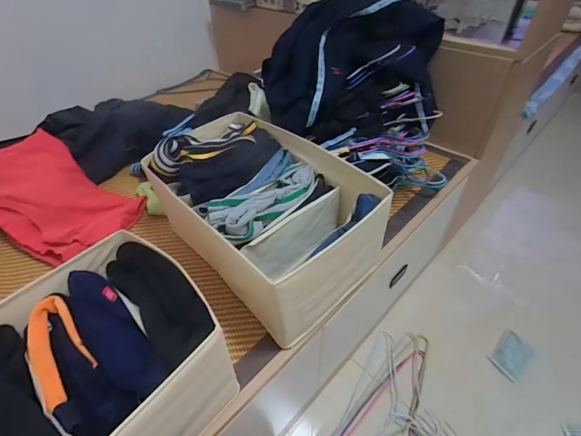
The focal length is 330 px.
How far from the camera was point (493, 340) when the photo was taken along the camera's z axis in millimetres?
870

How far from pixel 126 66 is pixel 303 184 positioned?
1164mm

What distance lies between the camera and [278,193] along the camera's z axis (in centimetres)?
57.9

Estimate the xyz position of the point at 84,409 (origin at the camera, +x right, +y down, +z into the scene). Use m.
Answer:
(-0.229, 0.212, 0.348)

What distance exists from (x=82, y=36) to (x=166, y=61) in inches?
13.12

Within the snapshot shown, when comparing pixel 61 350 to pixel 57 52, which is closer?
pixel 61 350

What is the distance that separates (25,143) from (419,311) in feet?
3.907

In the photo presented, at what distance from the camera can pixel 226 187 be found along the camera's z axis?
2.032ft

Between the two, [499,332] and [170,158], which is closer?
[170,158]

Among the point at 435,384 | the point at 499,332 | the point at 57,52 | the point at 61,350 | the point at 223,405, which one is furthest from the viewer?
the point at 57,52

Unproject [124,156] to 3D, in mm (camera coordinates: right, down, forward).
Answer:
(-466, -171, 884)

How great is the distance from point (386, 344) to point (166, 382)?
71.6cm

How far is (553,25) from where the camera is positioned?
72.7cm

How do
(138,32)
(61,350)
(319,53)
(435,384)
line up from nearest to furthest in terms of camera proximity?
(61,350) < (319,53) < (435,384) < (138,32)

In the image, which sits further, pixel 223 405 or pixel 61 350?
pixel 223 405

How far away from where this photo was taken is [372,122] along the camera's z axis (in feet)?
2.527

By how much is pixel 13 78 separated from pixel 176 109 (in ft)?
1.849

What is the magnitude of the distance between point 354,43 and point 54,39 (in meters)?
1.050

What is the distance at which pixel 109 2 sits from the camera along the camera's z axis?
1187 mm

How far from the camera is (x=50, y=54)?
1095 mm

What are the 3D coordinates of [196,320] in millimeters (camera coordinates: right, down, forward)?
(-114, 122, 385)

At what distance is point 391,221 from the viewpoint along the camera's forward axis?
2.495 ft

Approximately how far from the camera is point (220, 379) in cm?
42.4
